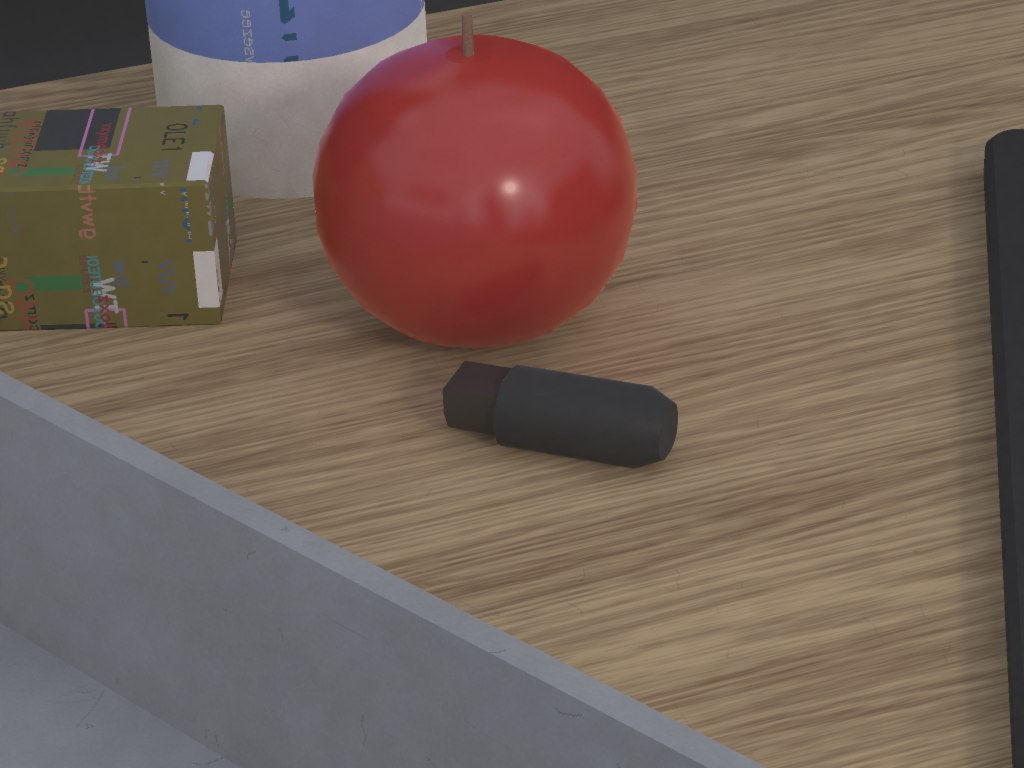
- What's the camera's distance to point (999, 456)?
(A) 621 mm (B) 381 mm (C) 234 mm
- A
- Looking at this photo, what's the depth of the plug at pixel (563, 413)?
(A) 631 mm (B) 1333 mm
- A
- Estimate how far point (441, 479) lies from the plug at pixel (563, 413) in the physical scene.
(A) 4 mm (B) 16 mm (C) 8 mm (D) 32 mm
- D
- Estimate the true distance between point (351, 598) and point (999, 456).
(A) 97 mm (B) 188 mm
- B
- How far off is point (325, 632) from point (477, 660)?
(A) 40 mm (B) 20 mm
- A
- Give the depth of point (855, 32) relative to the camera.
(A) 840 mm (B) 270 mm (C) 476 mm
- A
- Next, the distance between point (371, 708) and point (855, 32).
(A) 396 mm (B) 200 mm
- A
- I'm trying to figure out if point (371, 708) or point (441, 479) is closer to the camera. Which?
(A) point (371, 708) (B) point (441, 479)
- A
